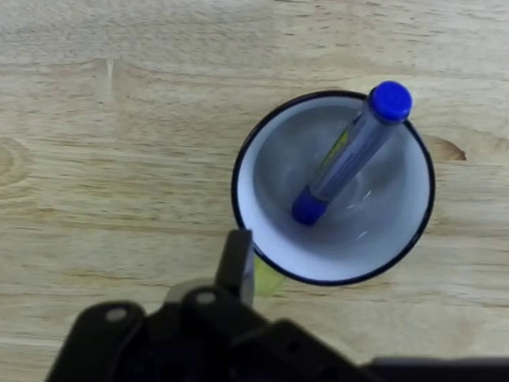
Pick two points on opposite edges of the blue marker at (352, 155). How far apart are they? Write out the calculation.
Real size ≈ 1.7 cm
Endpoints: (335, 143), (365, 164)
Apparent size = √((365 - 335)² + (164 - 143)²) = 37 px
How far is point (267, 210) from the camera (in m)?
0.286
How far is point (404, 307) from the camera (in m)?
0.352
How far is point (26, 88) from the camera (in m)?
0.311
